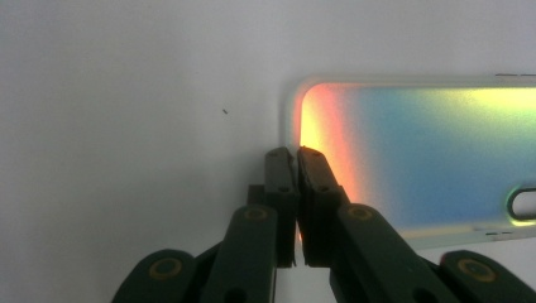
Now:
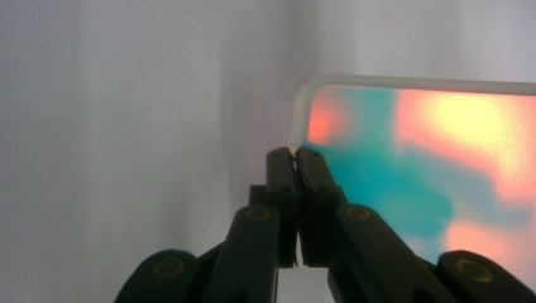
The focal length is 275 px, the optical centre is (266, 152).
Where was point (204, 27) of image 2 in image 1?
out of view
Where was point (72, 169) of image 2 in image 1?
out of view
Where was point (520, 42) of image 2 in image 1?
out of view
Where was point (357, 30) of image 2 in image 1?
out of view
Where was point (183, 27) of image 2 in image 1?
out of view
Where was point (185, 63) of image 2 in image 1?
out of view
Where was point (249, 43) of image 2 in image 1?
out of view
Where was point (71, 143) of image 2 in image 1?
out of view
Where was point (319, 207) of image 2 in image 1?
on the gripper
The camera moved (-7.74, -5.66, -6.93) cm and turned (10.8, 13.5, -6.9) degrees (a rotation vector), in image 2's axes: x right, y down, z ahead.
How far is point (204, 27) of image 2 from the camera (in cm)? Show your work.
Match in image 1: out of view, so can't triangulate
Estimated depth ~ 12.7 cm
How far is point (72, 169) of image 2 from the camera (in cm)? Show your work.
Match in image 1: out of view, so can't triangulate
Estimated depth ~ 10.9 cm
